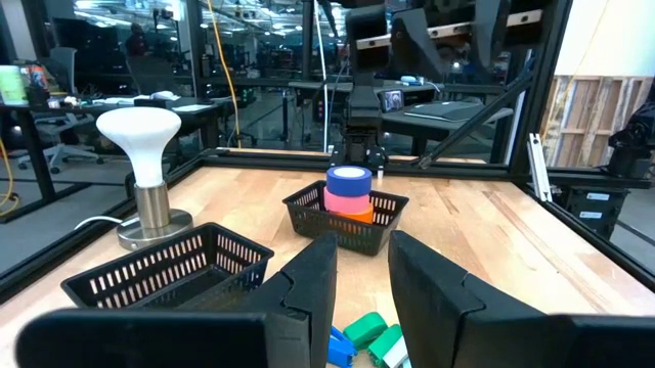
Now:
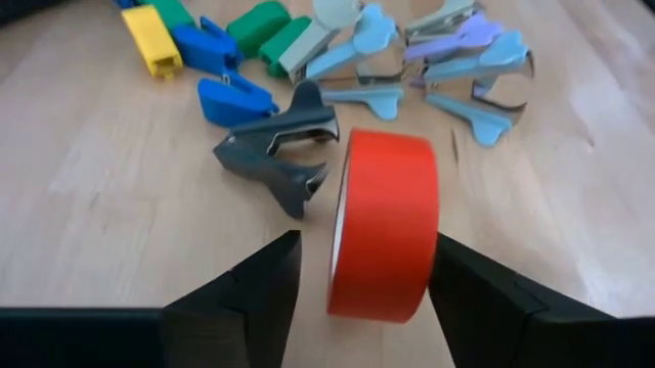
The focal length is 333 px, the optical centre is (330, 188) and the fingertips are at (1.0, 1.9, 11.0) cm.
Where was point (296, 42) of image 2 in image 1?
[395, 346]
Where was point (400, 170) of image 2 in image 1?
out of view
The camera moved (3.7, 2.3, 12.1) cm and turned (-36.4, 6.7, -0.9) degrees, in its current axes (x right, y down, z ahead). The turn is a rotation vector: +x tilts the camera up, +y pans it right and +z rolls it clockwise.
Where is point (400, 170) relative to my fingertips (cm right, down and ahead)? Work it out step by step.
Match in image 1: out of view, so can't triangulate
Estimated depth ≈ 9.2 cm
Right of the camera = (x - centre x) · depth / focal length = (400 - 330) · 9.2 / 333 = 1.9 cm
Down from the camera = (y - centre y) · depth / focal length = (170 - 188) · 9.2 / 333 = -0.5 cm
From the fingertips = (right, down, depth) - fingertips = (1.9, -0.5, 9.2) - (1.0, 1.9, 11.0) = (0.9, -2.4, -1.8) cm
If I closed now, would that point be between the fingertips? no
